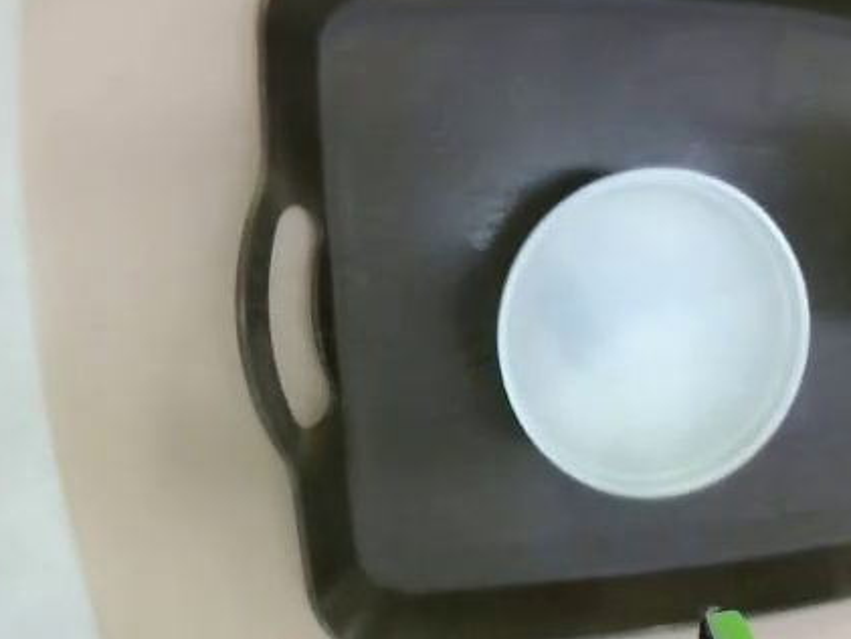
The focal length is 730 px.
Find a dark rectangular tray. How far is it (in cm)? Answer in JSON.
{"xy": [455, 79], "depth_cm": 27.4}
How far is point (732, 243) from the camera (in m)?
0.282
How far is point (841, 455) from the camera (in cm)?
34.2
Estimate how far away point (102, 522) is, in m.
0.295
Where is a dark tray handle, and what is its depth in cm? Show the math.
Location: (286, 433)
Edge pixels: (257, 202), (277, 449)
Apparent size = √((277 − 257)² + (449 − 202)²) = 248 px
Real size ≈ 9.9 cm
Distance = focal length × real size / apparent size = 730 × 9.9 / 248 = 29.1 cm
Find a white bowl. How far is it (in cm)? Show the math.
Location: (653, 308)
Edge pixels: (653, 168), (653, 496)
Apparent size = 496 − 168 = 328 px
Real size ≈ 13.2 cm
Distance = focal length × real size / apparent size = 730 × 13.2 / 328 = 29.4 cm
